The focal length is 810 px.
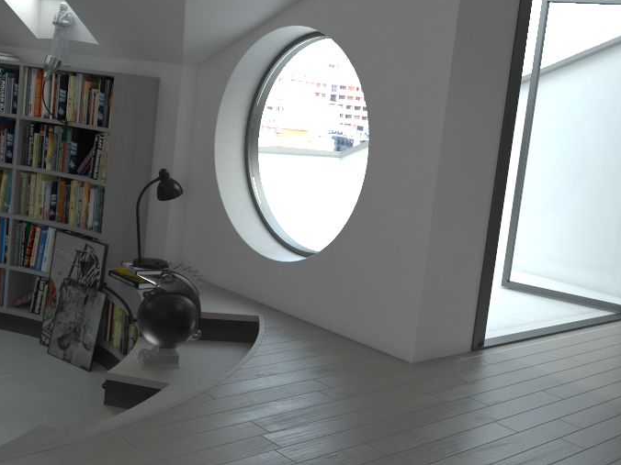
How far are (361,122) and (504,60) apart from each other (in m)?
29.8

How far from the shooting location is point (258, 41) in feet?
17.3

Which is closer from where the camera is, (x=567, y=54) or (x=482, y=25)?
(x=482, y=25)

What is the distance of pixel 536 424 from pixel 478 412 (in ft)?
0.87

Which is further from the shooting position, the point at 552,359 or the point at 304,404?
the point at 552,359

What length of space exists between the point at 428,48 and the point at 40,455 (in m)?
2.67

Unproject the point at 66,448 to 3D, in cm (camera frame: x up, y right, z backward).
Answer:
(-76, -86, -294)

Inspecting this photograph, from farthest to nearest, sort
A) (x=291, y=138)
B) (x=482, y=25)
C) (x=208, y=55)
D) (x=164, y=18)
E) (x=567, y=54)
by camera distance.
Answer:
1. (x=567, y=54)
2. (x=291, y=138)
3. (x=208, y=55)
4. (x=164, y=18)
5. (x=482, y=25)

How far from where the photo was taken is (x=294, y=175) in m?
24.2

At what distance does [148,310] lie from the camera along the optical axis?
4.28 meters

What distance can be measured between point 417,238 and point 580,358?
4.43 ft

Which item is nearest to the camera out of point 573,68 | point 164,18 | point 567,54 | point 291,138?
point 164,18

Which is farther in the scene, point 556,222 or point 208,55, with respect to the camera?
point 556,222

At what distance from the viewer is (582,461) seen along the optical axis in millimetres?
3277

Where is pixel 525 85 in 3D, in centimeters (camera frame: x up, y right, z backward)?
(136, 198, -739)

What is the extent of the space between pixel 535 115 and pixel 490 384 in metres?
24.3

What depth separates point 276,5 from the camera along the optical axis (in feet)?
16.2

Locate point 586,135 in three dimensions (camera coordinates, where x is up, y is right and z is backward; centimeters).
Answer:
(324, 918, -2660)

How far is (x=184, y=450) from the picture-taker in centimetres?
302

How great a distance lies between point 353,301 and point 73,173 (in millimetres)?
2567

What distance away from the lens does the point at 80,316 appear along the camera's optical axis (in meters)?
5.82

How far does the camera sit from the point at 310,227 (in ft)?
79.1

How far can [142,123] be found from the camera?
5.85 metres
